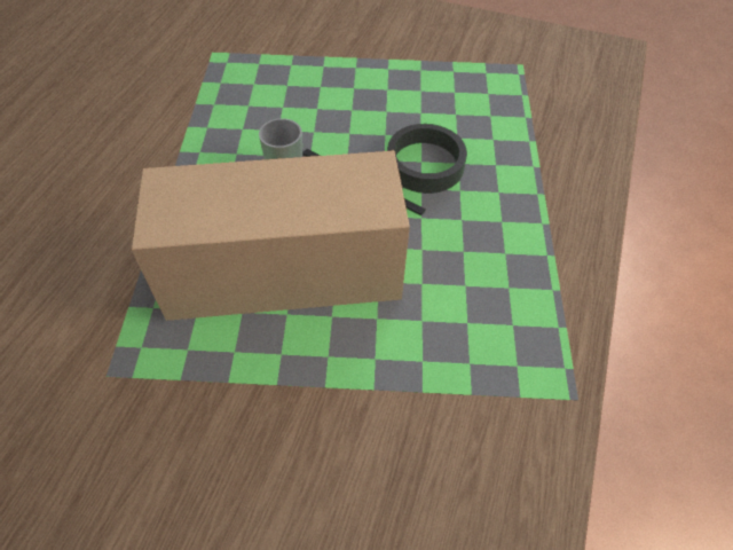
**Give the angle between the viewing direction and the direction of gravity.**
36 degrees

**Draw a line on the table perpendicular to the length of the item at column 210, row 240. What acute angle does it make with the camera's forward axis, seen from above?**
7 degrees

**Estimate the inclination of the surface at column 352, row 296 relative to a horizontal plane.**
90 degrees

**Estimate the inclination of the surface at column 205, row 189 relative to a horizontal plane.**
0 degrees

